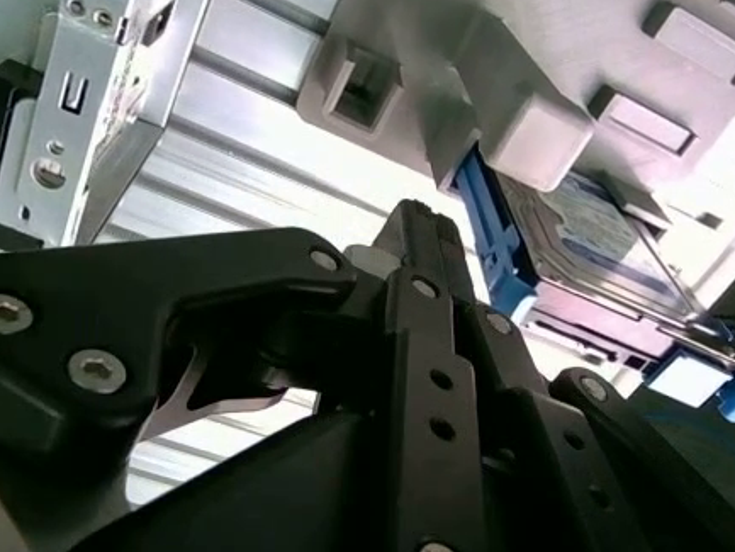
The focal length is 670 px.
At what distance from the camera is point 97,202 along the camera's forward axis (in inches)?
10.76

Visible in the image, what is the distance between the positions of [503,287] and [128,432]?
184 millimetres

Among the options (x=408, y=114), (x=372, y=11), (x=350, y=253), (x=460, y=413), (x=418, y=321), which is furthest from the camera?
(x=408, y=114)

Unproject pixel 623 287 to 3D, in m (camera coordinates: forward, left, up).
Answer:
(0.262, -0.100, -0.005)

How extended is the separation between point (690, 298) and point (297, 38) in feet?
0.737

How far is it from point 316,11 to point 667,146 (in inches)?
7.86

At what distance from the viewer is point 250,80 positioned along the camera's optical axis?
35.3 centimetres

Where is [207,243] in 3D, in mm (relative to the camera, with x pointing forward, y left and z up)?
(106, 25, 5)

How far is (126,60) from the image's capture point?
189mm

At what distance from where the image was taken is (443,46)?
0.340 metres

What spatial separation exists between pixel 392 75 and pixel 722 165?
0.206 metres

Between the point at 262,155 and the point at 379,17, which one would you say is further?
the point at 262,155

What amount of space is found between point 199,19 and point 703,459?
68.80 inches

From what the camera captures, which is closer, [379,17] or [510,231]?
[510,231]

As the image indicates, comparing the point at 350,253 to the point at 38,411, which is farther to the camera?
the point at 350,253

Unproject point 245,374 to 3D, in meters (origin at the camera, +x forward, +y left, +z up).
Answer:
(0.111, 0.020, -0.016)

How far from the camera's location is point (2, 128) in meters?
0.188

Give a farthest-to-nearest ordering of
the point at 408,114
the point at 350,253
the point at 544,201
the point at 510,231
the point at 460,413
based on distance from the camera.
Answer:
the point at 408,114, the point at 544,201, the point at 510,231, the point at 350,253, the point at 460,413

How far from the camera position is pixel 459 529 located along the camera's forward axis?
0.070 metres

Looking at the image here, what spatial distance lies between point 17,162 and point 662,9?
0.295 metres

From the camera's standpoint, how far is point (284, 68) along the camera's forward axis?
350mm

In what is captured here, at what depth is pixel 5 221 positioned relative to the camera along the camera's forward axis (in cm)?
20.3

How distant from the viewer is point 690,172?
379 millimetres
